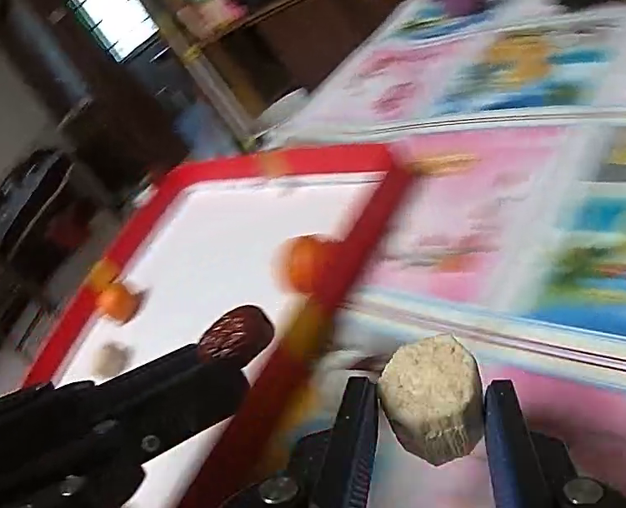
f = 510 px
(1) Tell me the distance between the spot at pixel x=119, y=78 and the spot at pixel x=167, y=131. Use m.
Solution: 0.548 m
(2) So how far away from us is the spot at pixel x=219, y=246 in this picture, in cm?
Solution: 37.0 cm
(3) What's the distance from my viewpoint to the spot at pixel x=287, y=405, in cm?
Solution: 23.2 cm
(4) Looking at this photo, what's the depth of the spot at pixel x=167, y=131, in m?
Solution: 3.640 m
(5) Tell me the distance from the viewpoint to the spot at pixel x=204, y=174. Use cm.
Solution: 44.4 cm
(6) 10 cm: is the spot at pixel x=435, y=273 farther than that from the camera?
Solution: yep
